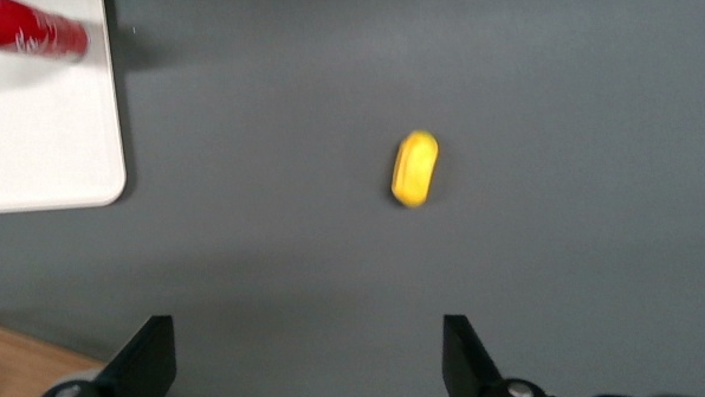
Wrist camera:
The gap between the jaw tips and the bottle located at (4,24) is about 0.423 meters.
